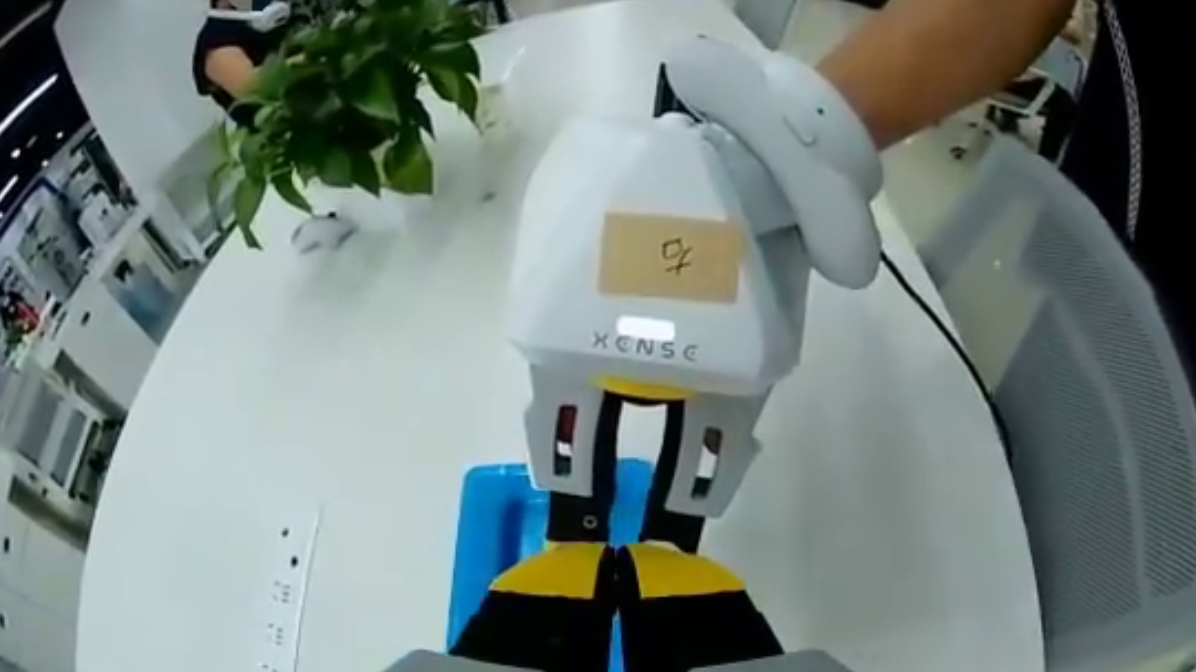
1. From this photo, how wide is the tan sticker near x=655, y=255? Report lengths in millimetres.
15 millimetres.
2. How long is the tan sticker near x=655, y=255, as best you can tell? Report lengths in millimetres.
26 millimetres.
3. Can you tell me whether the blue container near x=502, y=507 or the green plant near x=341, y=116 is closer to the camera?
The blue container.
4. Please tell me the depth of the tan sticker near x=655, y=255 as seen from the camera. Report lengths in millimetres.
85 millimetres.
